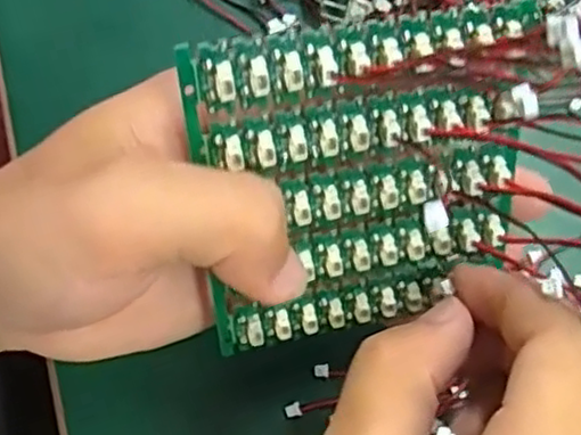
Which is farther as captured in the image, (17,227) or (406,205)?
(406,205)

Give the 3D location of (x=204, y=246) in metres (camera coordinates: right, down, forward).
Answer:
(-0.018, 0.006, 0.164)

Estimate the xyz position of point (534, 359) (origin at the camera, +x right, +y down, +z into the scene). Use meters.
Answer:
(0.051, 0.029, 0.158)

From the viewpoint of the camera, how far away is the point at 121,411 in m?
0.25

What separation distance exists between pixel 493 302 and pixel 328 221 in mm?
46

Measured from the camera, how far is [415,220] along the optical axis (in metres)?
0.20

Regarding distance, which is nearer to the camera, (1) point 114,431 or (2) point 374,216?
(2) point 374,216

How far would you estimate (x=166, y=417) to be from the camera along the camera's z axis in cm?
25.3

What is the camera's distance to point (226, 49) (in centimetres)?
16.8

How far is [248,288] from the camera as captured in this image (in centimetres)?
17.2

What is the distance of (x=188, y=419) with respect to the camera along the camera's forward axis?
0.832 ft

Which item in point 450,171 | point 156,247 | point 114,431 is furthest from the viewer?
point 114,431

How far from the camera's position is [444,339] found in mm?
184

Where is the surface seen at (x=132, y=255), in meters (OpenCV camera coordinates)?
(-0.033, 0.008, 0.163)

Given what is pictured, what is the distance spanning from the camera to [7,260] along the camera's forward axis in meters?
0.17

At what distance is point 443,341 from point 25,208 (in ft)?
0.33

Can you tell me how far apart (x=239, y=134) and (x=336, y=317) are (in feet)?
0.20

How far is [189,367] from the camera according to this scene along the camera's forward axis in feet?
0.83

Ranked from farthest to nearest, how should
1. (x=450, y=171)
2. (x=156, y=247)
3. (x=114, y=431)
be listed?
(x=114, y=431) > (x=450, y=171) > (x=156, y=247)

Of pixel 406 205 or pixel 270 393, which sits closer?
pixel 406 205

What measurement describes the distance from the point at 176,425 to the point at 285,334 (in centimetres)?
6.7

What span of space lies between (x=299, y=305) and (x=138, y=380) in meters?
0.07

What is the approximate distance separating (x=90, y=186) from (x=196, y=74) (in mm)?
33
